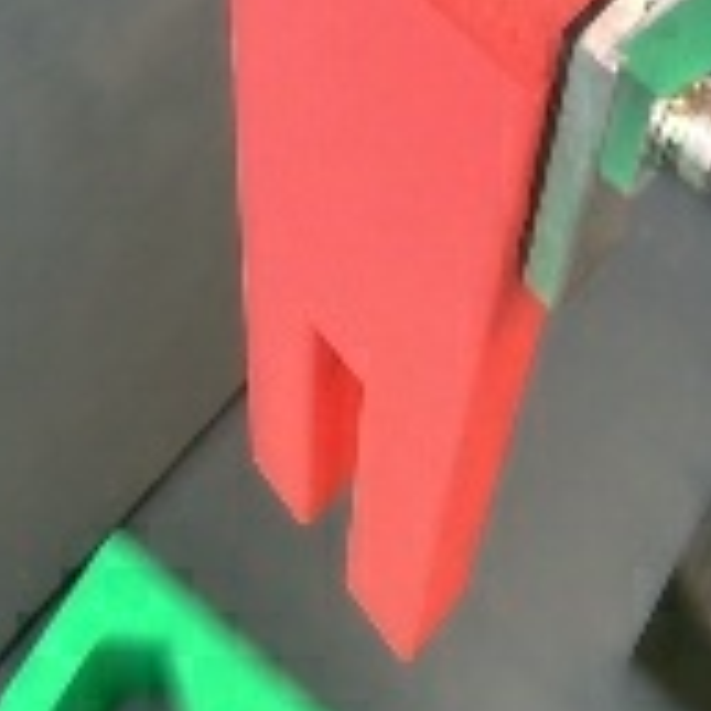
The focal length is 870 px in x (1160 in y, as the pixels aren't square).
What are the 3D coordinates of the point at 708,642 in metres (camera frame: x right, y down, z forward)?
(0.140, 0.085, 0.350)

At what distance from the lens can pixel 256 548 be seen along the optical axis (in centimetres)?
42.5

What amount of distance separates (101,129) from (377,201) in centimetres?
29.8

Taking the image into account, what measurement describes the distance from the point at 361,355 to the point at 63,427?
0.272 m

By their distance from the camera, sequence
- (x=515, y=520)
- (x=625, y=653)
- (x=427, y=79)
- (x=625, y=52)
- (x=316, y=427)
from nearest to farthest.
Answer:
(x=625, y=52), (x=427, y=79), (x=316, y=427), (x=625, y=653), (x=515, y=520)

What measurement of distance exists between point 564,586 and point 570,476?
0.045 m

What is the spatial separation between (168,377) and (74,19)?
13.8cm

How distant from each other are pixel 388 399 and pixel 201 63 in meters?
0.296

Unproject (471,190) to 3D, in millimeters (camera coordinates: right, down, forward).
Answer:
(17, -18, 126)

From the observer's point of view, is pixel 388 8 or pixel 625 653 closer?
pixel 388 8

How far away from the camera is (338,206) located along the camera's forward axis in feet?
0.516

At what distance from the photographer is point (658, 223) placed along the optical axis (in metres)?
0.511

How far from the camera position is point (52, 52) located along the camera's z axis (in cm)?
39.4

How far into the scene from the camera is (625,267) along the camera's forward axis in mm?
497

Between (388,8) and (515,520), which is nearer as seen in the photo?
(388,8)

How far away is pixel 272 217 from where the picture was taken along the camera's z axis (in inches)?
7.06

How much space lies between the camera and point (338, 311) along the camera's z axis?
0.576 feet

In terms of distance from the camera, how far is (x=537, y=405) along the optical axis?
0.458 meters

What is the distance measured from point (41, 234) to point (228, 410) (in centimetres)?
11.8

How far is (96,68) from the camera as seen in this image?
406 millimetres

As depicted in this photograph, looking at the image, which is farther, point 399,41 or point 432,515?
point 432,515

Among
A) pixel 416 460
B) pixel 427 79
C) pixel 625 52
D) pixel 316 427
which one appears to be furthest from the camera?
pixel 316 427

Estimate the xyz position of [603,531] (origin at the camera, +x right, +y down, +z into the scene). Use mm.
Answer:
(121, 64, 427)
